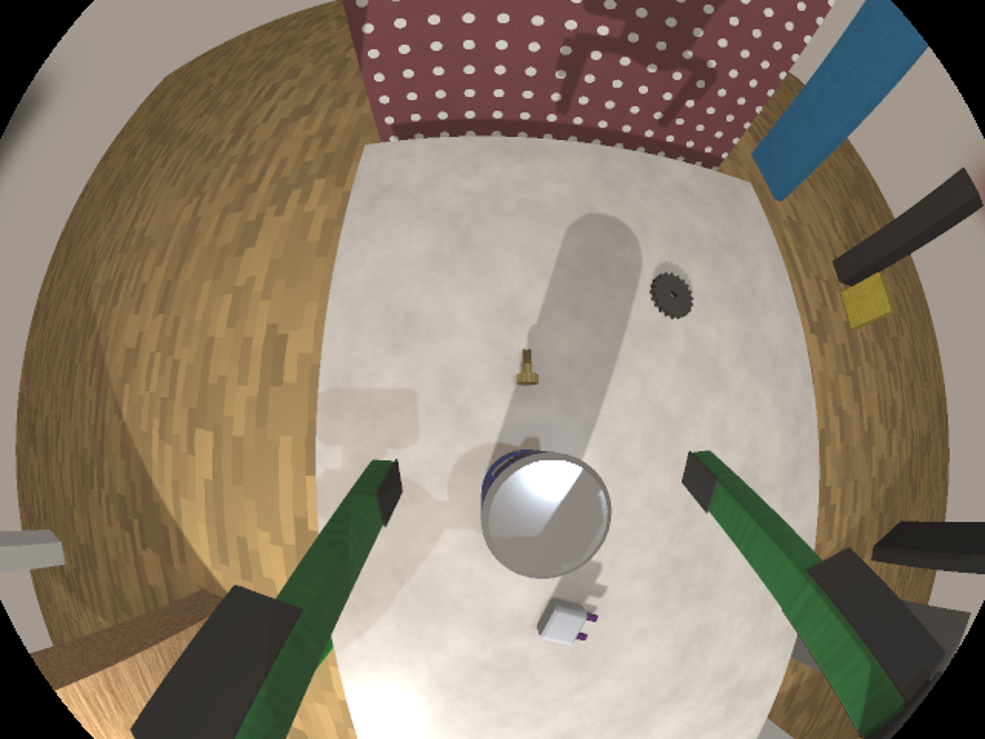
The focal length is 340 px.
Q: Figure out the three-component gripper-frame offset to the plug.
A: right 1.5 inches, down 7.7 inches, forward 2.7 inches
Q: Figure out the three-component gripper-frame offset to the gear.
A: right 5.9 inches, up 2.4 inches, forward 8.8 inches
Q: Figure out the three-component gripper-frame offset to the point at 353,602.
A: left 6.0 inches, down 8.1 inches, forward 3.1 inches
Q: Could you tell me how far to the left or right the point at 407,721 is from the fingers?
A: left 4.4 inches
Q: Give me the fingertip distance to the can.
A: 2.7 inches
